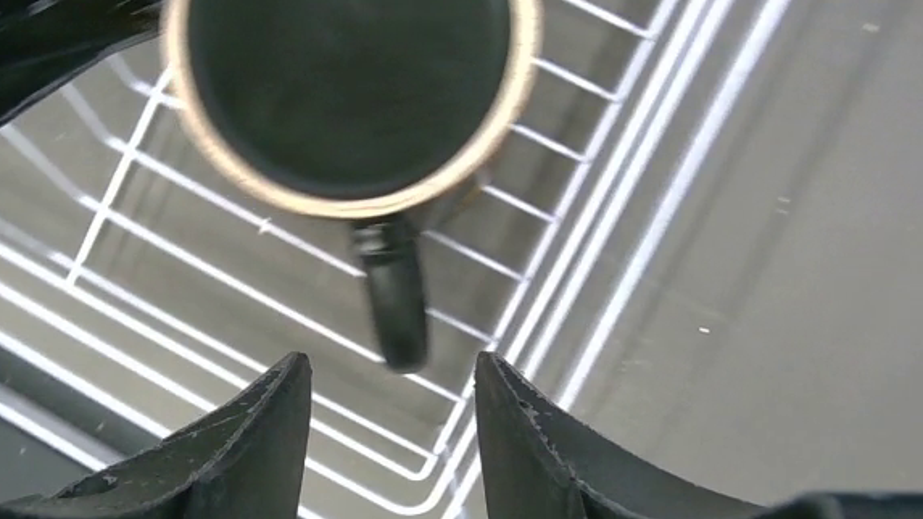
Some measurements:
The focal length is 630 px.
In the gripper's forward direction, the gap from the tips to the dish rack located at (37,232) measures 150 millimetres.
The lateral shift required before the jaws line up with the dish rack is 190 millimetres left.
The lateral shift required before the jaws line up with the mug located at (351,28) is 11 millimetres left.
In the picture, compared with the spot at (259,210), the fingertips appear lower.
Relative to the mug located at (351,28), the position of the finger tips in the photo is lower.
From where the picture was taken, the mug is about 171 millimetres away.
